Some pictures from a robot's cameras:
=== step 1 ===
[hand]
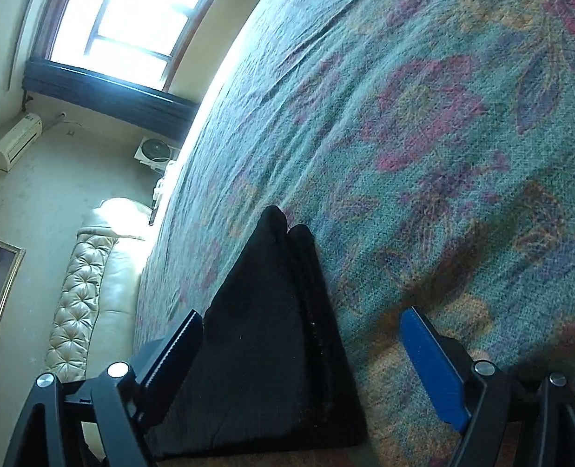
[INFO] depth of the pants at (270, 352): 0.19 metres.
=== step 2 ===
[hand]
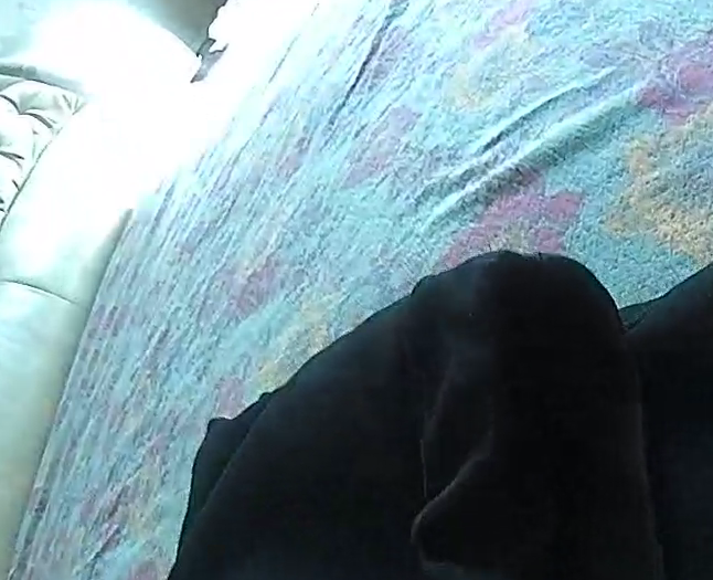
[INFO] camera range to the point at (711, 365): 0.14 metres.
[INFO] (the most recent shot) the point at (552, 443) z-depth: 0.16 metres.
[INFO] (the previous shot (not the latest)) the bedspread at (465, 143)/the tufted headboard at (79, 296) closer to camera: The bedspread.
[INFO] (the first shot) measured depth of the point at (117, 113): 2.65 metres.
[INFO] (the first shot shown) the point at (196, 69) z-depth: 2.66 metres.
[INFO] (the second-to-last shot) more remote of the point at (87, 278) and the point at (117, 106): The point at (117, 106).
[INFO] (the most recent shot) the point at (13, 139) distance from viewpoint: 1.53 metres.
